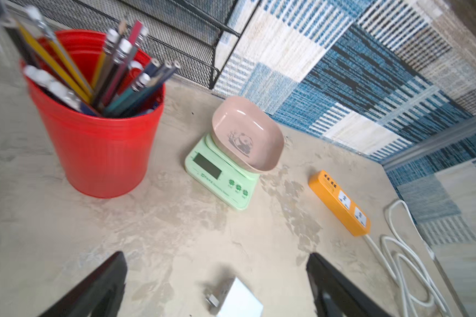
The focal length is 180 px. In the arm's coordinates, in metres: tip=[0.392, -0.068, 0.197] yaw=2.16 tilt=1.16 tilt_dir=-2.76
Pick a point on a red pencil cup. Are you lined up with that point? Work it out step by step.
Red pencil cup: pixel (103, 147)
Where the gripper would land if lowered vertically: (158, 286)
Gap right in the image ≈ -0.084 m
Gap up in the image ≈ 0.088 m
Image right, in the arm's axes = (cos(yaw), sin(yaw)) = (cos(2.16), sin(2.16)) = (-0.556, 0.831)
Image up, in the arm's axes = (-sin(yaw), cos(yaw)) = (-0.831, -0.556)
Move = gap right × image right + gap up × image up = -0.084 × (-0.556, 0.831) + 0.088 × (-0.831, -0.556) = (-0.026, -0.119) m
New position = tip + move = (0.392, -0.068) + (-0.026, -0.119) = (0.366, -0.187) m
Length of the move = √((-0.026)² + (-0.119)²) = 0.122 m
Lined up (within 0.02 m)? 0.122 ≥ 0.02, so no
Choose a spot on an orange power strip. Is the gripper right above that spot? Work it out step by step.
Orange power strip: pixel (328, 191)
Where the gripper would land if lowered vertically: (158, 286)
Gap right in the image ≈ 0.340 m
Gap up in the image ≈ 0.176 m
Image right, in the arm's axes = (cos(yaw), sin(yaw)) = (cos(2.16), sin(2.16)) = (-0.556, 0.831)
Image up, in the arm's axes = (-sin(yaw), cos(yaw)) = (-0.831, -0.556)
Move = gap right × image right + gap up × image up = 0.340 × (-0.556, 0.831) + 0.176 × (-0.831, -0.556) = (-0.335, 0.185) m
New position = tip + move = (0.392, -0.068) + (-0.335, 0.185) = (0.057, 0.117) m
Length of the move = √((-0.335)² + 0.185²) = 0.383 m
Lined up (within 0.02 m)? 0.383 ≥ 0.02, so no
